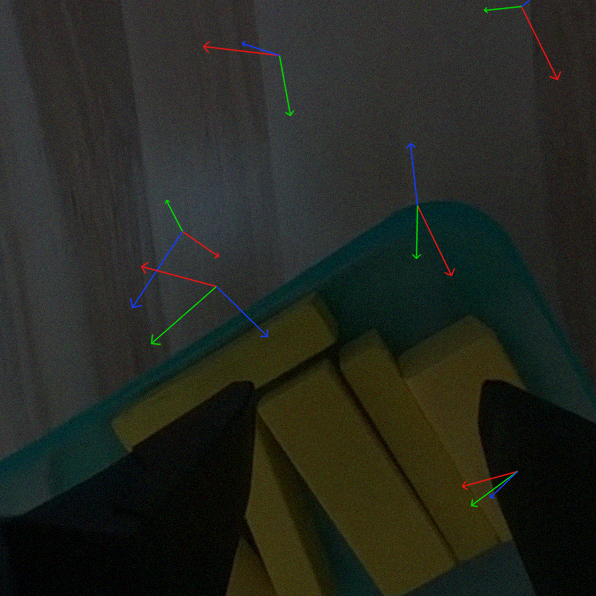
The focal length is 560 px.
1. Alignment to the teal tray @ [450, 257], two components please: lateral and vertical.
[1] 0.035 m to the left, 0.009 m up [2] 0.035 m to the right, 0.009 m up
2
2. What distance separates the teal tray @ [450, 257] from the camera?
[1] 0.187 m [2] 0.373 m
1
